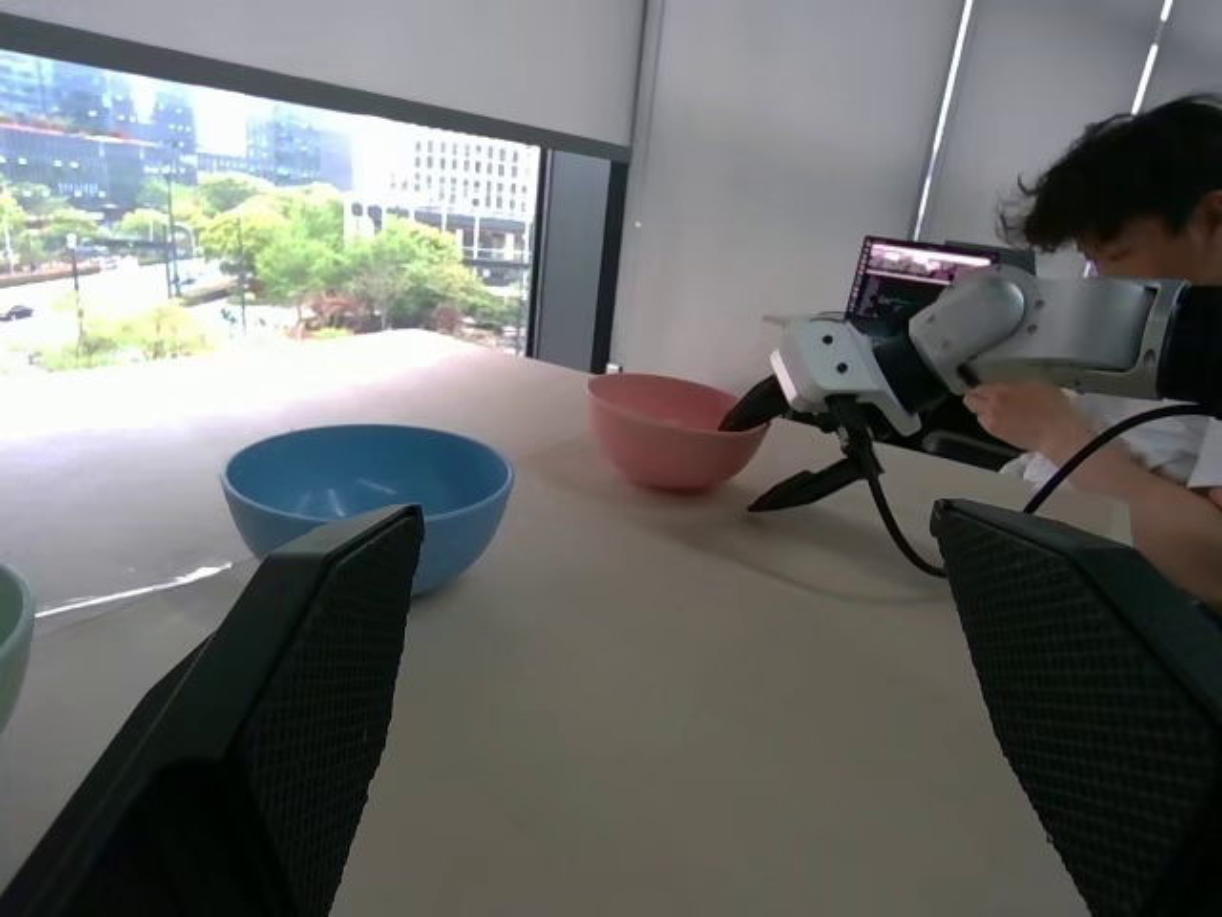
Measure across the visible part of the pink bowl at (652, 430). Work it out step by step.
Real span ≈ 11.1 cm
Edge pixels: (590, 420), (756, 448)
Span in the image = √((756 - 590)² + (448 - 420)²) = 168 px
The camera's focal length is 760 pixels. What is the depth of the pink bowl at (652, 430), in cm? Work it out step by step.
Distance = focal length · real span / span in the image = 760 · 11.1 / 168 = 50.2 cm
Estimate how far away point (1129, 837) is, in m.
0.065
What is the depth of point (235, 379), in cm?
68.2
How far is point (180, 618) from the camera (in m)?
0.327
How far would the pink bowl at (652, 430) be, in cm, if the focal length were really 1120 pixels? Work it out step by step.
Distance = focal length · real span / span in the image = 1120 · 11.1 / 168 = 74.0 cm
